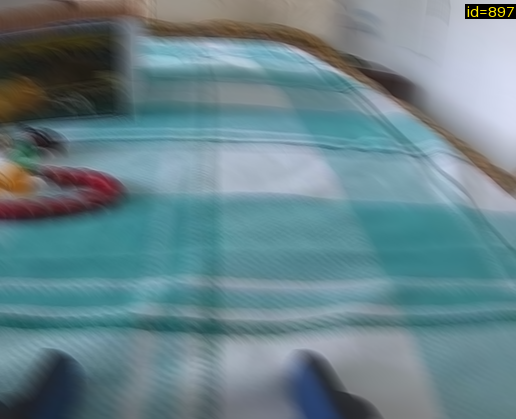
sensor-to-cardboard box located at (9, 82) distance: 11 inches
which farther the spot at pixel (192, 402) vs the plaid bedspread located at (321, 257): the plaid bedspread located at (321, 257)
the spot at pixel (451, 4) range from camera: 84 inches
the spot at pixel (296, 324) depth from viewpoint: 6 inches
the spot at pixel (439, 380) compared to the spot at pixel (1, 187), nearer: the spot at pixel (439, 380)
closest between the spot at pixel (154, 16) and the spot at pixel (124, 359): the spot at pixel (124, 359)
